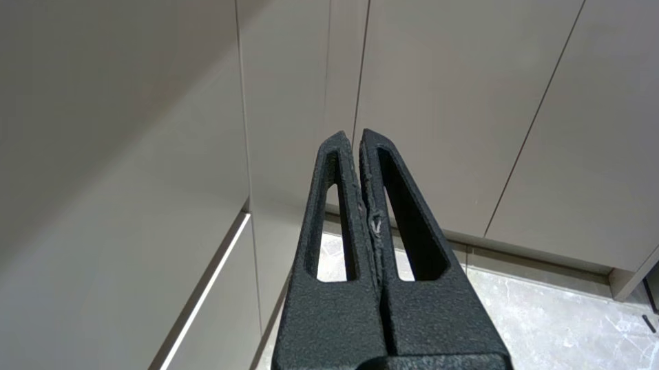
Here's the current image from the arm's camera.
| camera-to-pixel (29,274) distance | 22.5 cm. |
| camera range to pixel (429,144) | 88.4 cm. |
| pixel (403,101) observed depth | 83.4 cm. |
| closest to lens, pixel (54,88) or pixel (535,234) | Pixel (54,88). |
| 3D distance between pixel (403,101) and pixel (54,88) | 68.5 cm. |
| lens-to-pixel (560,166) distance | 84.3 cm. |
